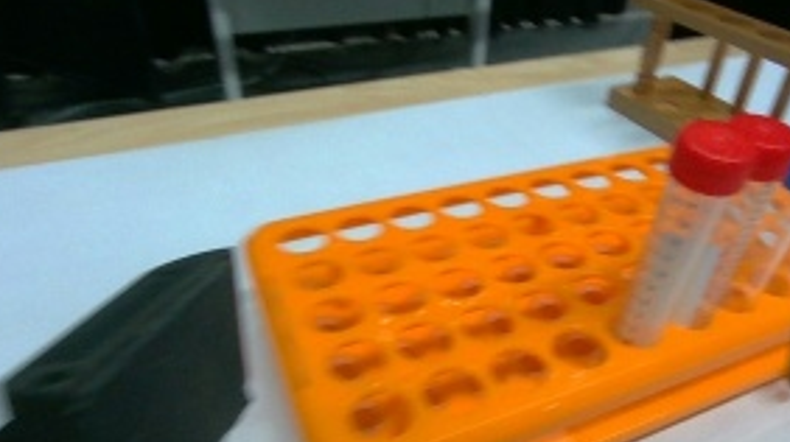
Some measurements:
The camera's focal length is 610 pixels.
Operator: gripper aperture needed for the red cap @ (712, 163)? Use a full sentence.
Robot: Side to side, the width of the red cap @ (712, 163) is about 0.017 meters.
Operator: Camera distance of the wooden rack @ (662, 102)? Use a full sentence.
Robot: The z-distance from the camera to the wooden rack @ (662, 102) is 0.441 meters.
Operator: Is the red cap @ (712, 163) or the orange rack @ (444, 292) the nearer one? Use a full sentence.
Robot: Of the orange rack @ (444, 292) and the red cap @ (712, 163), the one nearer the lens is the red cap.
